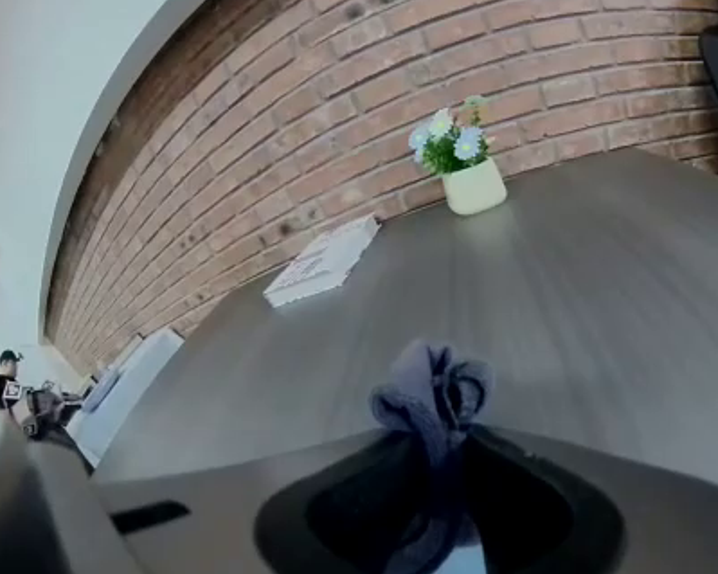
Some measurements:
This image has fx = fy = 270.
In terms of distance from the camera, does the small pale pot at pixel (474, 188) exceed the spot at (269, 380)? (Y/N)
Y
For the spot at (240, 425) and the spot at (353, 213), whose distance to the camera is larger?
The spot at (353, 213)
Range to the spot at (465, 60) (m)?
0.41 m
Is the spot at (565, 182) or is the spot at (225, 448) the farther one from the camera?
The spot at (565, 182)
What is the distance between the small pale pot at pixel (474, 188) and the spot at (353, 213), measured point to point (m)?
0.32 m
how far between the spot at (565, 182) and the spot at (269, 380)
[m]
0.54 m
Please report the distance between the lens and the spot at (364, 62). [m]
0.47 m
